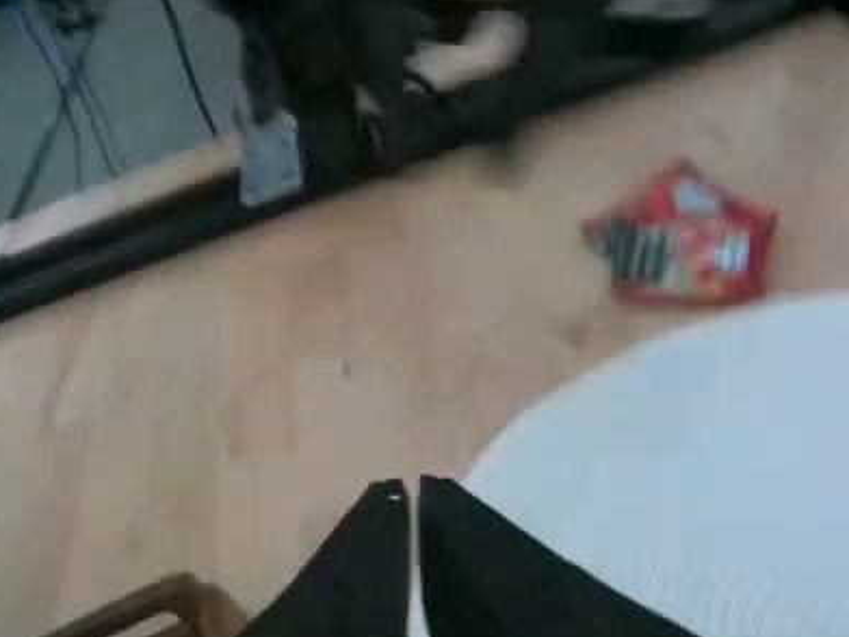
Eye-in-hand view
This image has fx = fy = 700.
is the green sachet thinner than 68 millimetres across not in this picture
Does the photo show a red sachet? yep
